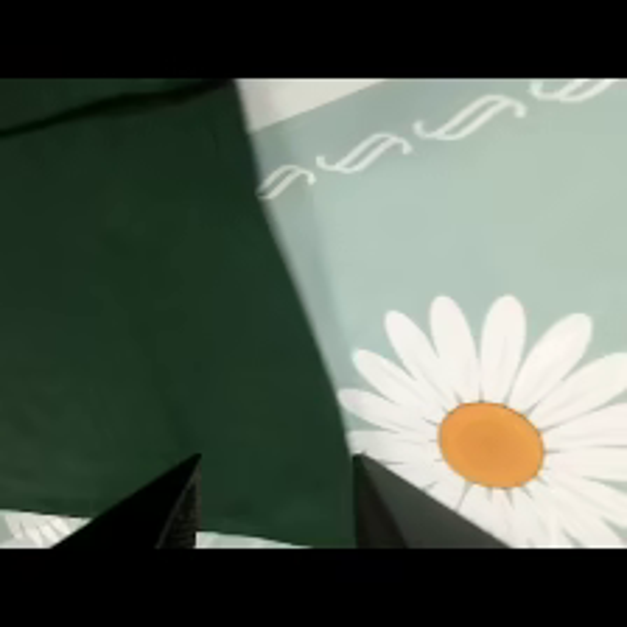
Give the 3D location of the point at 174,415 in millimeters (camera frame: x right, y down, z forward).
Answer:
(-50, 35, 330)

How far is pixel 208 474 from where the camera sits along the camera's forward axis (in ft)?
1.121

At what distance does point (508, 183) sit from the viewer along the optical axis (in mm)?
207

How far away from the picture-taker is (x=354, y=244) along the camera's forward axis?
24.1cm

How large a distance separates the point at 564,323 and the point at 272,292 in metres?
0.111

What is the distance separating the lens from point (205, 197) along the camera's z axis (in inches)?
10.16

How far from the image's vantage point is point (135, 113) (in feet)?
0.830

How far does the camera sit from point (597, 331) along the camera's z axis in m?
0.216

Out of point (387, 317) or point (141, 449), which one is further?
point (141, 449)

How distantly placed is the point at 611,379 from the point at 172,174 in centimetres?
18.1

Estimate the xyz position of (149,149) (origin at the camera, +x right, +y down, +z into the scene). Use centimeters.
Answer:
(-4.9, -8.0, 25.8)

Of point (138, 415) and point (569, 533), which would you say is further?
point (138, 415)

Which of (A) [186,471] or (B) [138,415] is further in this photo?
(B) [138,415]

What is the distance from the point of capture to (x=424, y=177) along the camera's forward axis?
21.8 centimetres

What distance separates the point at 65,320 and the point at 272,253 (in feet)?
0.428

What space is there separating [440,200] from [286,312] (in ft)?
0.261

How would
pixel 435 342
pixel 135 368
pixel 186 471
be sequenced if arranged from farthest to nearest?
pixel 135 368
pixel 435 342
pixel 186 471

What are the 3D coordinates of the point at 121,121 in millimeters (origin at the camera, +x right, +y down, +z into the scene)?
(-60, -91, 257)

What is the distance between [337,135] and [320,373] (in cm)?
10.0

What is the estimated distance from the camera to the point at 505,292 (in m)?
0.224

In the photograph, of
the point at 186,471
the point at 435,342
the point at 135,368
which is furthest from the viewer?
the point at 135,368

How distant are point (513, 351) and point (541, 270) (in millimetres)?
33

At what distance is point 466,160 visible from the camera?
21.0 centimetres
